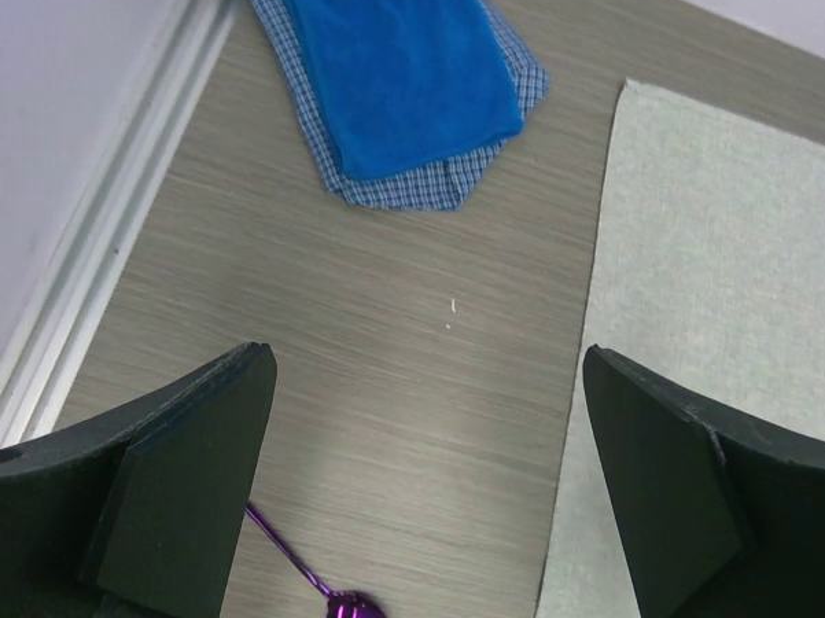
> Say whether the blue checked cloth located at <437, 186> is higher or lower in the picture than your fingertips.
The blue checked cloth located at <437, 186> is higher in the picture.
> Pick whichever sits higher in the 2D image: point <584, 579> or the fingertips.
The fingertips are higher in the 2D image.
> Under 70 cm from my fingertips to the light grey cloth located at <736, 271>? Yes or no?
Yes.
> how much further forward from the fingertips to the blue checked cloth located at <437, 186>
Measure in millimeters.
Approx. 262 mm.
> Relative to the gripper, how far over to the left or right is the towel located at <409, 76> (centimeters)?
1.8 cm left, approximately.
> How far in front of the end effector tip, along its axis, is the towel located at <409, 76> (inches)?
Something like 12.7 in.
